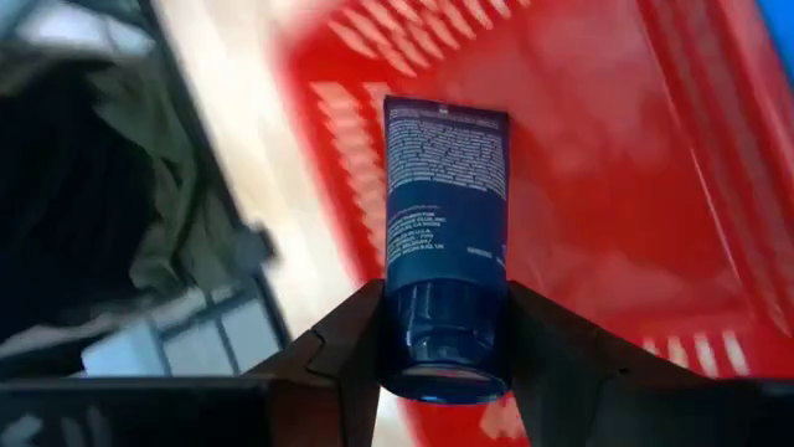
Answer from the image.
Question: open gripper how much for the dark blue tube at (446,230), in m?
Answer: 0.028 meters

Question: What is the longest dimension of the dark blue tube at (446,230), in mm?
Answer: 76 millimeters

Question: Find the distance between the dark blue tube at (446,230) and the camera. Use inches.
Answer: 3.7 inches

